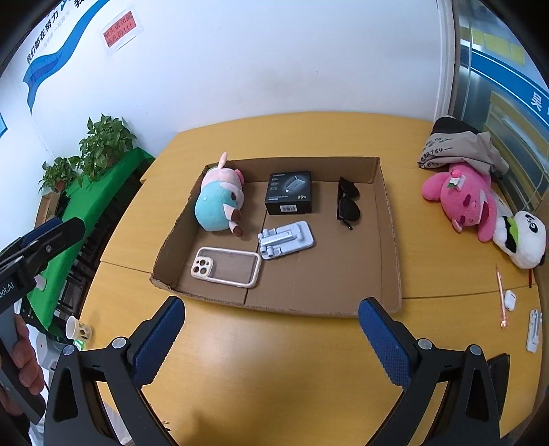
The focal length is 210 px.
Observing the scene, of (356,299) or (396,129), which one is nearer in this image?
(356,299)

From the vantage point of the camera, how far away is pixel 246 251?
432 millimetres

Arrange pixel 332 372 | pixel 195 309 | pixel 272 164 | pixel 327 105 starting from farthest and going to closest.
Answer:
pixel 327 105 → pixel 272 164 → pixel 195 309 → pixel 332 372

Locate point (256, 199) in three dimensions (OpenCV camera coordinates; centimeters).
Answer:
(-3.7, -9.3, 51.7)

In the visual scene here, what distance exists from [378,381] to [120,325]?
22.59 inches

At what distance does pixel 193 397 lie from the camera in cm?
28.6

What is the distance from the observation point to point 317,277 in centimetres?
37.4

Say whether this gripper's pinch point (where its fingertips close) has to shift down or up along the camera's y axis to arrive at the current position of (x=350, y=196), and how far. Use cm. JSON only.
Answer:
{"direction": "up", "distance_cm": 12.8}

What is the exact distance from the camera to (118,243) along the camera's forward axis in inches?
22.13

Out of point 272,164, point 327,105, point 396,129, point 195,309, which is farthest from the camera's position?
point 327,105

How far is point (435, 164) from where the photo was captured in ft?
1.44

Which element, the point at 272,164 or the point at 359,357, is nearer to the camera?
the point at 359,357

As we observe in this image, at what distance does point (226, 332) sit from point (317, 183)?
0.40 meters

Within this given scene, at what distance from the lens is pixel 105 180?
925mm

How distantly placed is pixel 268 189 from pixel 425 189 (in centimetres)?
39.7

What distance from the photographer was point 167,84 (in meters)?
0.72

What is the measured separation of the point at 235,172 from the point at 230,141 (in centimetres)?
35.9

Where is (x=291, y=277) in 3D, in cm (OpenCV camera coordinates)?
(3.8, 7.5, 38.6)

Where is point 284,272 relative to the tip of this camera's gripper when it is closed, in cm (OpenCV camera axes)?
(2.3, 3.1, 26.5)

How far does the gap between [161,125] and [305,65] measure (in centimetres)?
81.2

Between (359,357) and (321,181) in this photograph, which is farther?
(321,181)

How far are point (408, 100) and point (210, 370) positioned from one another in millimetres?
1115

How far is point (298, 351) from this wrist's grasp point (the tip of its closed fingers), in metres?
0.24

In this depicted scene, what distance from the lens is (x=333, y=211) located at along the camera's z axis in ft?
1.48

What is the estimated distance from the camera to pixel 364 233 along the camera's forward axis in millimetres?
403

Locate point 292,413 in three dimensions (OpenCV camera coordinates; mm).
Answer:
(34, 286, 250)

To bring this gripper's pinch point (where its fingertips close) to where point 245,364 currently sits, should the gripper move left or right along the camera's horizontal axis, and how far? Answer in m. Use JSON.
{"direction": "left", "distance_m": 0.046}
